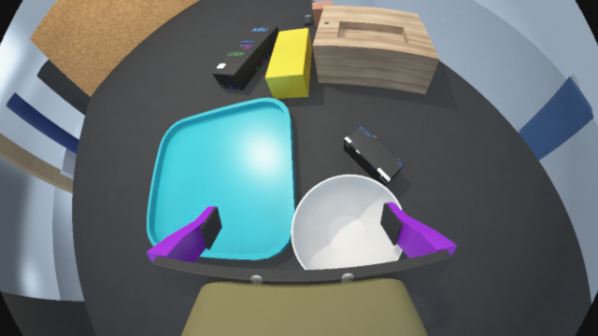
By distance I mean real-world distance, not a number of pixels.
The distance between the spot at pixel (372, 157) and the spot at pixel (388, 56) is 12.9 centimetres.
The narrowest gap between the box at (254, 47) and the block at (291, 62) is 2.2 centimetres.
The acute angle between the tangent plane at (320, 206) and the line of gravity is 34°.
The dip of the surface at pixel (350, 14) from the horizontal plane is 0°.
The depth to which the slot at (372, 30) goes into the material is 1.4 centimetres.
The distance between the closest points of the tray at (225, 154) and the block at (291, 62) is 0.9 centimetres.
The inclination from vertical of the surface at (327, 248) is 50°.
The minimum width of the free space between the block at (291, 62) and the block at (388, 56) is 1.4 centimetres.
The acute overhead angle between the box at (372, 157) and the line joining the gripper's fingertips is 53°.
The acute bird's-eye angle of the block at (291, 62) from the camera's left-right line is 85°.
